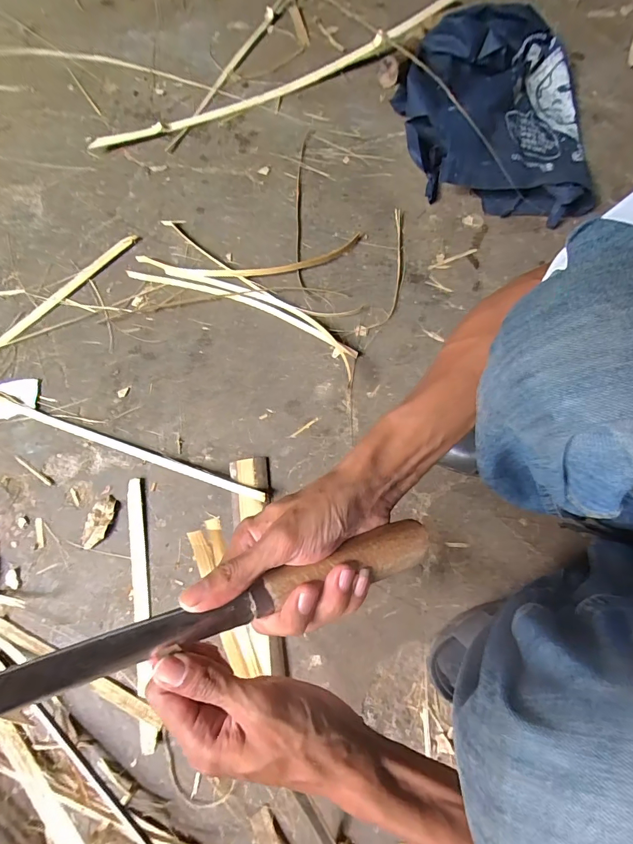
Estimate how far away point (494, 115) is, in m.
0.664
